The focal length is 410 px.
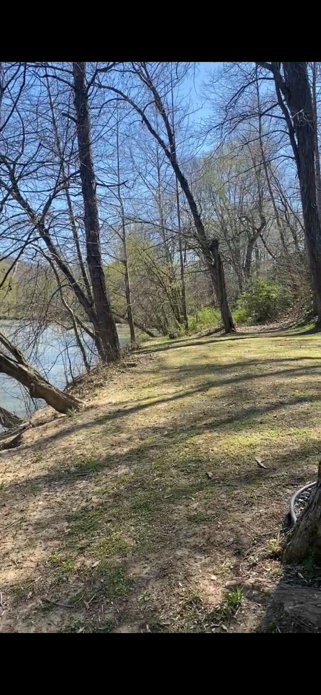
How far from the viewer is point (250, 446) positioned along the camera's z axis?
312cm

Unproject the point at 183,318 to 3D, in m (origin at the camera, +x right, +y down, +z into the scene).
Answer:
(1.00, -1.22, 17.31)

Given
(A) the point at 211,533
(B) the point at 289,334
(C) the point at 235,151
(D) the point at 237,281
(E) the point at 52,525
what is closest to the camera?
(A) the point at 211,533

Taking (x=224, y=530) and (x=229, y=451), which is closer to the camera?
(x=224, y=530)

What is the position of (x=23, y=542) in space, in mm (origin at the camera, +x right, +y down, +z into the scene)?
(-829, 1185, 2457)

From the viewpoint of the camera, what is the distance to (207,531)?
2.19 meters

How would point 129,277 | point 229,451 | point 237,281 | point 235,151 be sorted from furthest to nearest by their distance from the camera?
point 237,281 > point 129,277 > point 235,151 > point 229,451

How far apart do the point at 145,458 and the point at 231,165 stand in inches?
647

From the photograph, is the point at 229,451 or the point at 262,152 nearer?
the point at 229,451

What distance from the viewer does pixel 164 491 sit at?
2.73 meters

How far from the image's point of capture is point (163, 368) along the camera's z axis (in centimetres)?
715

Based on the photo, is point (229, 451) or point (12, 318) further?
point (12, 318)

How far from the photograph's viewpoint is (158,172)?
635 inches

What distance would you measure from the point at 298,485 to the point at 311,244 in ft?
24.2

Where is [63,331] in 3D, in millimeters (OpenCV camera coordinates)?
(-1902, -316, 7934)

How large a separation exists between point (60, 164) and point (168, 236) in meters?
10.4

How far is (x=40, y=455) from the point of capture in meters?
3.98

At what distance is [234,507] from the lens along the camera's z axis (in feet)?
7.77

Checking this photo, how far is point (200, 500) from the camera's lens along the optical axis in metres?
2.53

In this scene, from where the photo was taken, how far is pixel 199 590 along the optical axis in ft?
5.73

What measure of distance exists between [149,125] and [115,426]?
487 inches

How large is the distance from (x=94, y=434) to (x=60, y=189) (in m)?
3.44

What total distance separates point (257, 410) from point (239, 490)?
151 cm
